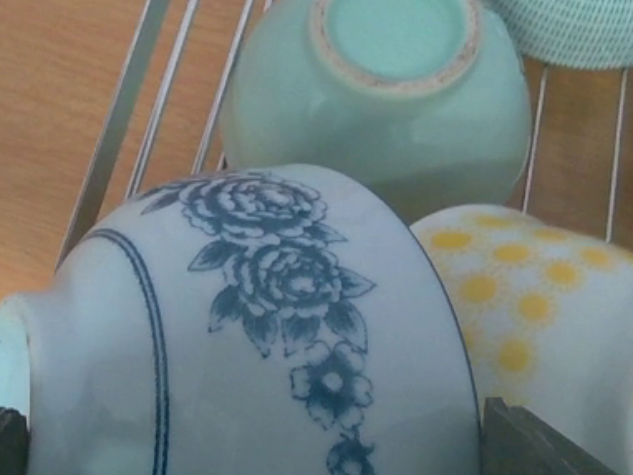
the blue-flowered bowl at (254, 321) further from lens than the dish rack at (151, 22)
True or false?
False
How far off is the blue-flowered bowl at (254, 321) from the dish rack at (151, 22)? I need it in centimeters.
24.8
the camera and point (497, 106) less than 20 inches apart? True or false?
True
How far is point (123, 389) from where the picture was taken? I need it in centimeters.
9.3
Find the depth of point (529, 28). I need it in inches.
9.7
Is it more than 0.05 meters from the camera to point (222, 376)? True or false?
True
